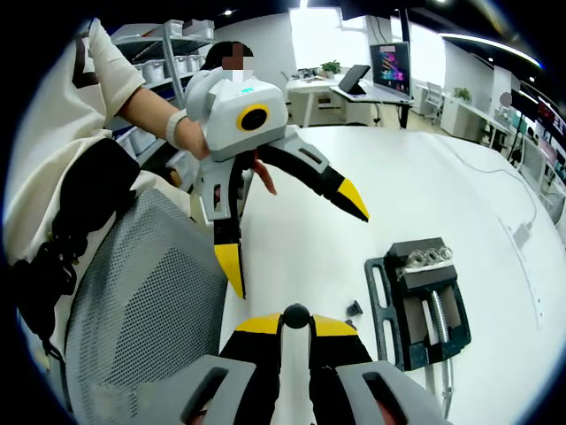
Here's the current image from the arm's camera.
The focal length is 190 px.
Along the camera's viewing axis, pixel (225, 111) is 4.4 in out.
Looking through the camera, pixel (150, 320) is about 5.9 in away.
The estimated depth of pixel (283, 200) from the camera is 13.2 in.
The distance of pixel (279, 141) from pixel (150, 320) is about 9.9 in.
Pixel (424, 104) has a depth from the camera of 99.8 in.
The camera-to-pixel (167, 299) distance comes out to 7.1 in.
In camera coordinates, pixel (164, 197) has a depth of 7.8 in.
